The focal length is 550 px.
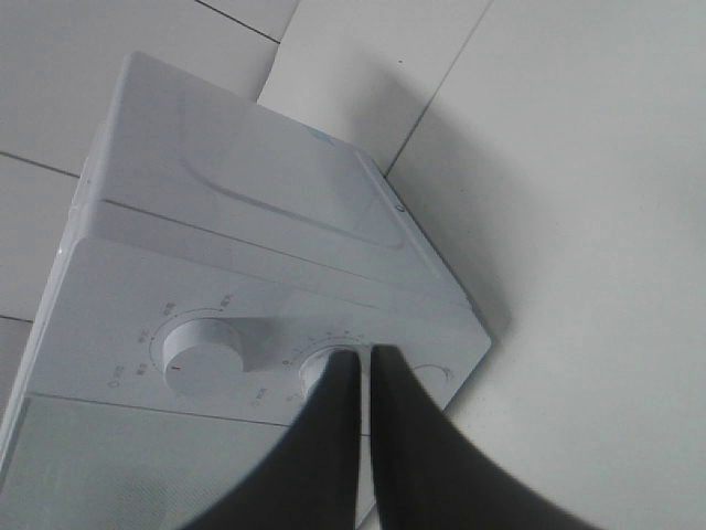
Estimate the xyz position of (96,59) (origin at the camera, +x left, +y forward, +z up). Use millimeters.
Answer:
(423, 918, 307)

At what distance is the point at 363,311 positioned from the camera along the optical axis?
293 mm

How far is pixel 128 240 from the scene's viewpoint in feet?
0.778

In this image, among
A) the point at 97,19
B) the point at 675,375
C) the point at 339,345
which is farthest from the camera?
the point at 97,19

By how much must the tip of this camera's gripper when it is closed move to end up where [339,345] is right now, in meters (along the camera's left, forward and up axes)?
(0.008, 0.177, -0.022)

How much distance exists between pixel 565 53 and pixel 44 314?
35.7 centimetres

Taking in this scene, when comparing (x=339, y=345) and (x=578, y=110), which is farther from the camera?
(x=578, y=110)

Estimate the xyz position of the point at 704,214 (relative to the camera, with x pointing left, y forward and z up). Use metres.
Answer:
(-0.166, 0.264, 0.015)

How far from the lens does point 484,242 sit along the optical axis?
382 millimetres

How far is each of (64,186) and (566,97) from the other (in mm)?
930

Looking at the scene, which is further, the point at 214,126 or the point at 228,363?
the point at 214,126

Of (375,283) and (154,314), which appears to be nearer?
(154,314)

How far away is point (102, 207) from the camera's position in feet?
0.797

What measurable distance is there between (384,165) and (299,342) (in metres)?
0.282

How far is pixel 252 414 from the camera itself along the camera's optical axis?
0.307 meters

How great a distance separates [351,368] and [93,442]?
0.787ft

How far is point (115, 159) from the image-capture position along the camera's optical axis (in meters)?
0.282

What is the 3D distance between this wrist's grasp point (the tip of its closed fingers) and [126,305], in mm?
166

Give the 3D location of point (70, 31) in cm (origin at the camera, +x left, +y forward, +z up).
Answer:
(45.0, 88.5, 34.0)

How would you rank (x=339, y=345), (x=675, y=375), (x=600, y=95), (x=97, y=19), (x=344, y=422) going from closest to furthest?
(x=344, y=422) < (x=675, y=375) < (x=339, y=345) < (x=600, y=95) < (x=97, y=19)

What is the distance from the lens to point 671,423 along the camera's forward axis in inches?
9.52

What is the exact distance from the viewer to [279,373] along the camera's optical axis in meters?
0.296

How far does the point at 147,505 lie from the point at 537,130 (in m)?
0.341

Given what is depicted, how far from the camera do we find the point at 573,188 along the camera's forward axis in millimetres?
335

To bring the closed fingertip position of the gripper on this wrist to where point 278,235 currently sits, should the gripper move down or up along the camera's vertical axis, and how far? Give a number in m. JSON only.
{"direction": "up", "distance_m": 0.037}

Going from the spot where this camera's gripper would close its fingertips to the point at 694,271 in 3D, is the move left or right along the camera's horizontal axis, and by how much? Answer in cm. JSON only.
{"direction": "right", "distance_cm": 15.8}

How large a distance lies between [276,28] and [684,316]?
85.9 cm
